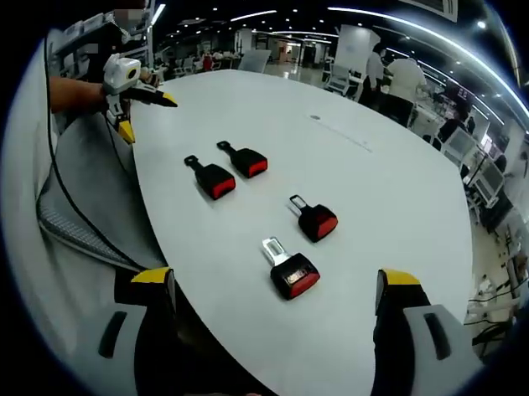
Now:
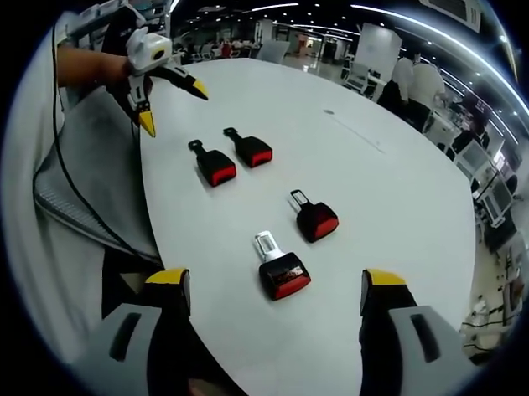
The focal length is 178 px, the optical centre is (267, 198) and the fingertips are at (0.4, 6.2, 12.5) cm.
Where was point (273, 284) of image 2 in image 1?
[287, 284]
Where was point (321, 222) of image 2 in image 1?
[321, 222]
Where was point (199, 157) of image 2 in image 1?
[197, 173]
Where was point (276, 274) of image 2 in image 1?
[288, 275]
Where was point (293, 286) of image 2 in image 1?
[305, 284]
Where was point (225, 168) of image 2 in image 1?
[224, 181]
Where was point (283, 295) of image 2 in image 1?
[297, 293]
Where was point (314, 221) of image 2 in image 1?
[315, 222]
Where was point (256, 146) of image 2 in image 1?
[251, 157]
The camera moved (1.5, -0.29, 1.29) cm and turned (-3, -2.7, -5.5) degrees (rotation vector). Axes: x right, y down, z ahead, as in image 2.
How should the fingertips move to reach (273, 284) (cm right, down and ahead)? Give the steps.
Same point in image 1: (287, 284)
Lens distortion: small
With the camera's turn undone = (287, 284) rotated by (3, 2.7, 5.5) degrees = (287, 275)
Shift in x = 287 - 273 = 14 px
Pixels from centre = 287 - 267 = 20 px
Depth = (focal length * move right - pixels from centre * move ahead) / shift = (178 * 1.5 - 20 * 1.29) / 14 = (267 - 25.8) / 14 = 241.2 / 14 = 17.2 cm
Right of the camera: about 0.7 cm
Down from the camera: about 9.0 cm
From the fingertips = (right, down, depth) - fingertips = (0.7, 9.0, 17.2) - (0.4, 6.2, 12.5) = (0.3, 2.8, 4.7) cm
If I closed now, would that point be between the fingertips? no
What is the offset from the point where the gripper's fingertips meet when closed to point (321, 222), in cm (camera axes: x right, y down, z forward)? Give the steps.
Same point in image 1: (321, 222)
Lens distortion: small
With the camera's turn undone = (321, 222) rotated by (3, 2.7, 5.5) degrees = (328, 218)
Shift in x = 328 - 321 = 7 px, too small to triangulate
Estimated depth: about 24.2 cm
Right of the camera: about 7.7 cm
Down from the camera: about 3.3 cm
From the fingertips = (right, down, depth) - fingertips = (7.7, 3.3, 24.2) - (0.4, 6.2, 12.5) = (7.3, -2.9, 11.7) cm
If I closed now, would that point be between the fingertips? no
